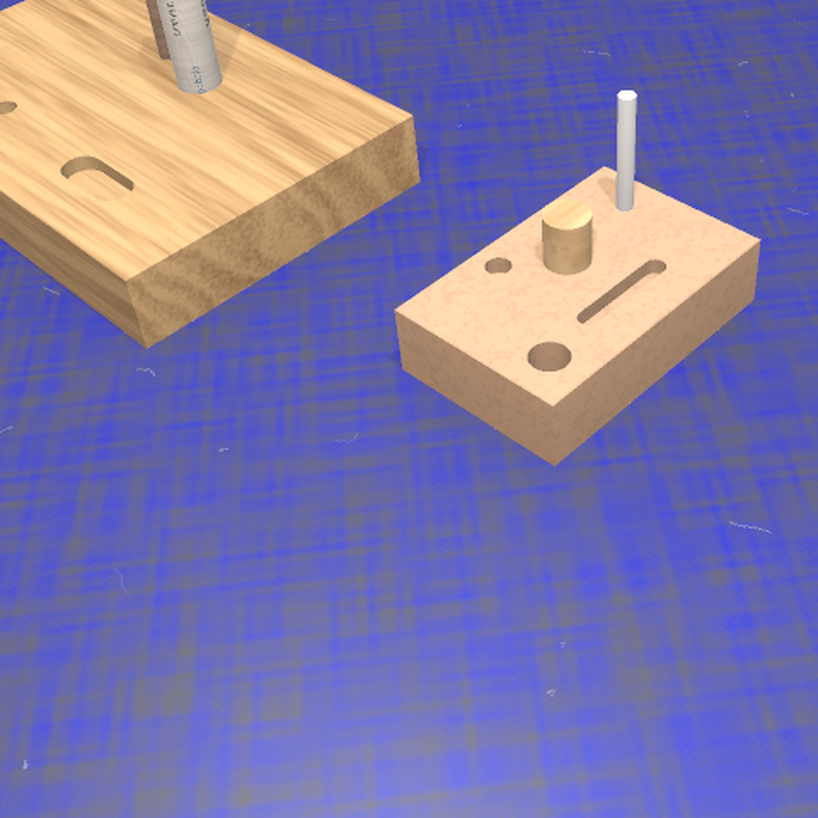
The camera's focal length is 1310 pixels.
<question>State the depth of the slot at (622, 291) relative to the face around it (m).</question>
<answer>~0.006 m</answer>
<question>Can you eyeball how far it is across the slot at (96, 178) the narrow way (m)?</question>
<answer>~0.016 m</answer>
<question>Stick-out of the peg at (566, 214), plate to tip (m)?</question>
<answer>~0.019 m</answer>
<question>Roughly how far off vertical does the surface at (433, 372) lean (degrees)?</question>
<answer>~0 degrees</answer>
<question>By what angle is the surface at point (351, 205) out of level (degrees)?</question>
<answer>~90 degrees</answer>
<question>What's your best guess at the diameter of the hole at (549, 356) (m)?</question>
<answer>~0.014 m</answer>
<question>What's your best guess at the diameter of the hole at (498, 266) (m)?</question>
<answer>~0.010 m</answer>
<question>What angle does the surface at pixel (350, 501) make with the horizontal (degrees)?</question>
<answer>~0 degrees</answer>
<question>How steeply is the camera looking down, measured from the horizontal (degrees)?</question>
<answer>~44 degrees</answer>
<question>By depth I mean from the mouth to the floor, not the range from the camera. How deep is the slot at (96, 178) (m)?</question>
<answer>~0.006 m</answer>
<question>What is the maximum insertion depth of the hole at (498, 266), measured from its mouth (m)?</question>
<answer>~0.007 m</answer>
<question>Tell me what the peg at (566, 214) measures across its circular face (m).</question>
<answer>~0.017 m</answer>
